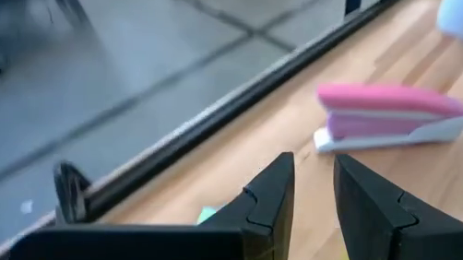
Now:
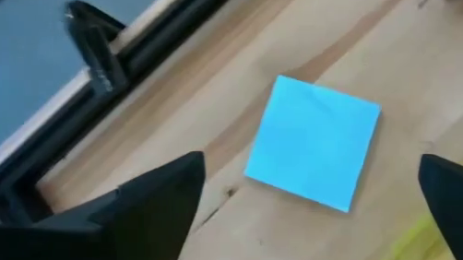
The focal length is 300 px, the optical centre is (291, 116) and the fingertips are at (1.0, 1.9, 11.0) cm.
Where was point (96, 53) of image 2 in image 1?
[69, 192]
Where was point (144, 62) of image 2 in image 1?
[102, 204]
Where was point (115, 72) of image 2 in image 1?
[79, 208]
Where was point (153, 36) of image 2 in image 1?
[111, 187]
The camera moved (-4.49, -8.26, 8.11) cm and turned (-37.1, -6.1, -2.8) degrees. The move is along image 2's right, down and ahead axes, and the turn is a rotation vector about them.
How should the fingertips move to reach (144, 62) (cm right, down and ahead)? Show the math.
Match in image 1: (102, 204)
Lens distortion: small
With the camera's turn undone = (102, 204) rotated by (37.1, 6.1, 2.8) degrees = (140, -6)
Parallax in y = -6 - 62 = -68 px
Pixels from centre = -6 - 116 = -122 px
Depth = (focal length · move down - pixels from centre · move ahead) / parallax = (300 · (-8.26) - (-122) · 8.11) / (-68) = (-2478 - (-989.42)) / (-68) = -1488.58 / (-68) = 21.9 cm
Right of the camera = (x - centre x) · depth / focal length = (144 - 291) · 21.9 / 300 = -10.7 cm
Down from the camera = (y - centre y) · depth / focal length = (62 - 116) · 21.9 / 300 = -3.9 cm
From the fingertips = (right, down, depth) - fingertips = (-10.7, -3.9, 21.9) - (1.0, 1.9, 11.0) = (-11.7, -5.8, 10.9) cm
If I closed now, would that point be between the fingertips? no
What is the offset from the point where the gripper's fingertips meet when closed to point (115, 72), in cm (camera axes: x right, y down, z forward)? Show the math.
Match in image 1: (79, 208)
Lens distortion: small
With the camera's turn undone = (79, 208) rotated by (37.1, 6.1, 2.8) degrees = (120, -3)
Parallax in y = -3 - 72 = -75 px
Pixels from centre = -3 - 116 = -119 px
Depth = (focal length · move down - pixels from centre · move ahead) / parallax = (300 · (-8.26) - (-119) · 8.11) / (-75) = (-2478 - (-965.09)) / (-75) = -1512.91 / (-75) = 20.2 cm
Right of the camera = (x - centre x) · depth / focal length = (115 - 291) · 20.2 / 300 = -11.9 cm
Down from the camera = (y - centre y) · depth / focal length = (72 - 116) · 20.2 / 300 = -3.0 cm
From the fingertips = (right, down, depth) - fingertips = (-11.9, -3.0, 20.2) - (1.0, 1.9, 11.0) = (-12.9, -4.9, 9.2) cm
If I closed now, would that point be between the fingertips? no
